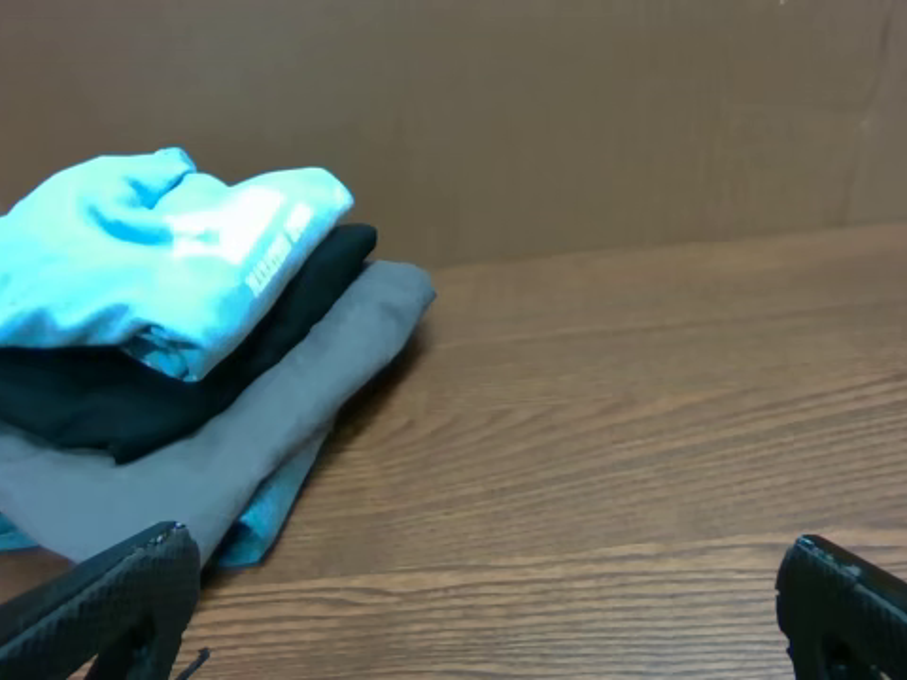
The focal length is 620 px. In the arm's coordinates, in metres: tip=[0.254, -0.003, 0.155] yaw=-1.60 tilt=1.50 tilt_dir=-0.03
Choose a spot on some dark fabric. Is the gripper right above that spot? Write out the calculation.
Dark fabric: pixel (78, 395)
Spot straight below the gripper: below the picture
Error right in the picture ≈ -0.207 m
Error up in the picture ≈ 0.176 m
Picture right, in the arm's axes = (cos(yaw), sin(yaw)) = (cos(-1.60), sin(-1.60)) = (-0.029, -1.000)
Picture up, in the arm's axes = (-sin(yaw), cos(yaw)) = (1.000, -0.029)
Move = error right × picture right + error up × picture up = -0.207 × (-0.029, -1.000) + 0.176 × (1.000, -0.029) = (0.182, 0.202) m
Goal = tip + move = (0.254, -0.003) + (0.182, 0.202) = (0.436, 0.199) m
Distance to move = √(0.182² + 0.202²) = 0.272 m
Lined up (within 0.02 m)? 0.272 ≥ 0.02, so no
